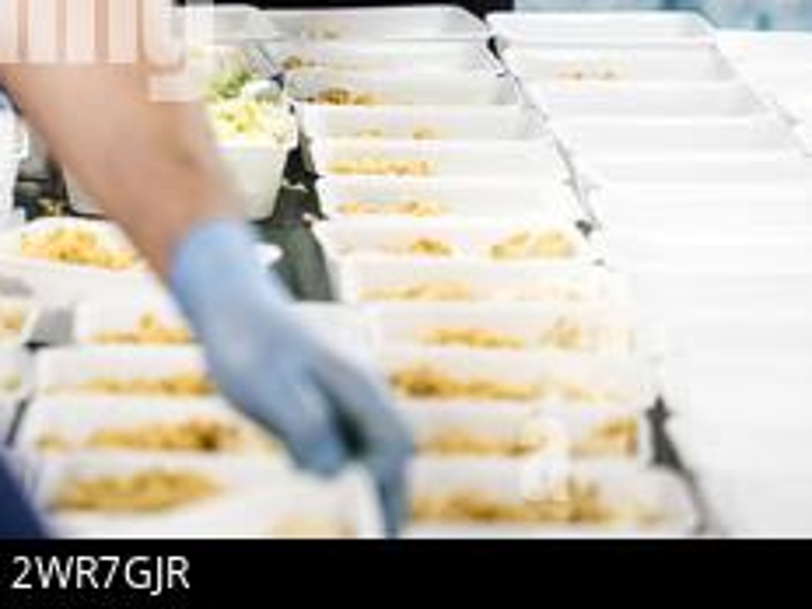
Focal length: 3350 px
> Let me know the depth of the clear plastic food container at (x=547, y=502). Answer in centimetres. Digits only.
180
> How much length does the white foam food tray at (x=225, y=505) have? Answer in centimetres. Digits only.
18
